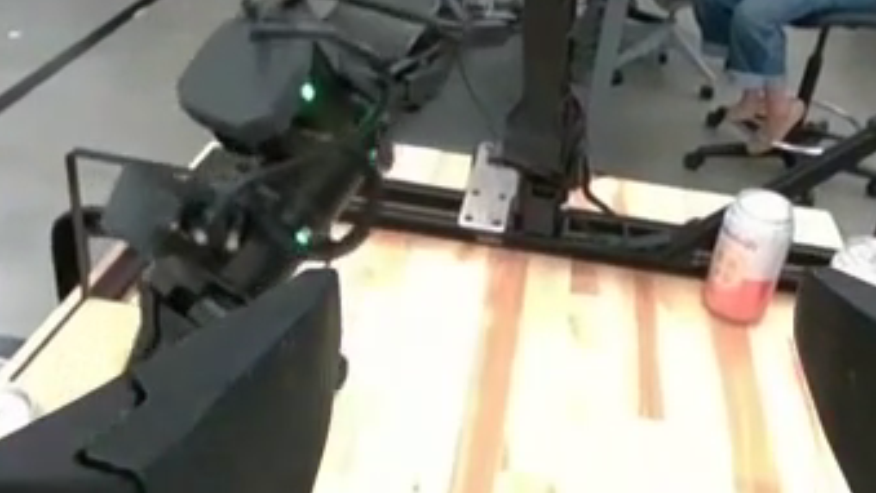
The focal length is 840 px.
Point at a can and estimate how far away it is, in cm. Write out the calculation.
Location: (755, 233)
Endpoints: (731, 321), (768, 192)
Apparent size = sqrt((768 - 731)^2 + (321 - 192)^2) = 134 px
Actual size: about 13.4 cm
Distance from the camera = focal length * actual size / apparent size = 840 * 13.4 / 134 = 84.0 cm
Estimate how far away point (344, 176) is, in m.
0.47
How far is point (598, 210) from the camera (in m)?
0.94
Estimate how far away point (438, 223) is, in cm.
90.9
